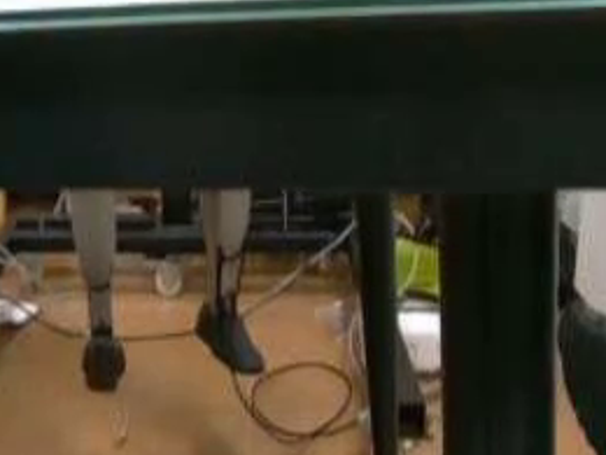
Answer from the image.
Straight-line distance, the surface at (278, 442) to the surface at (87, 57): 5 feet.
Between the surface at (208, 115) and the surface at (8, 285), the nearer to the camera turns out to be the surface at (208, 115).
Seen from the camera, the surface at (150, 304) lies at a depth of 7 feet.
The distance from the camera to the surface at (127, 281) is 7 feet.
